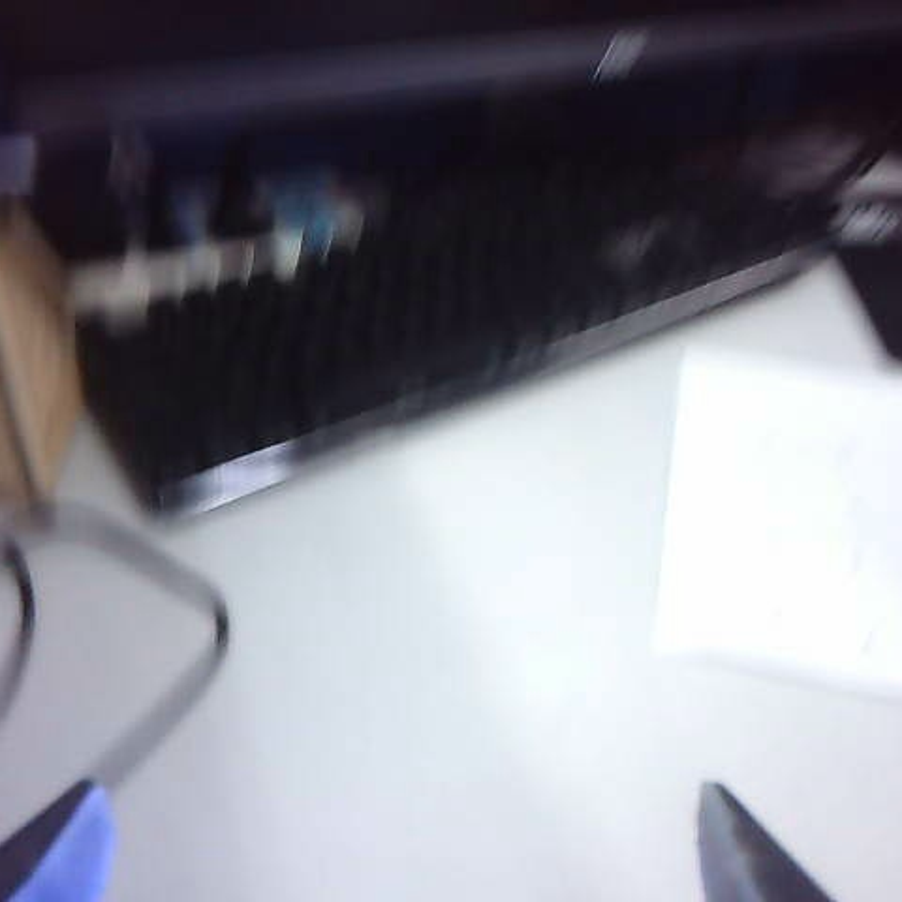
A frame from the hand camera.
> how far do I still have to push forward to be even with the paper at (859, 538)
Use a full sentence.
Moving straight along its axis, the tool tip reaches the level of the paper after 10.2 in.
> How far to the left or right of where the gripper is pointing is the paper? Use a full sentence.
For the fingers to line up with the paper, the hand should shift 7.0 in to the right.
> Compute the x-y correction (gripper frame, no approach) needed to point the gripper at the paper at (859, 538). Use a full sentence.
To line the gripper up with the paper at (859, 538) in its own frame, it should move 7.0 in to the right and 5.6 in down.
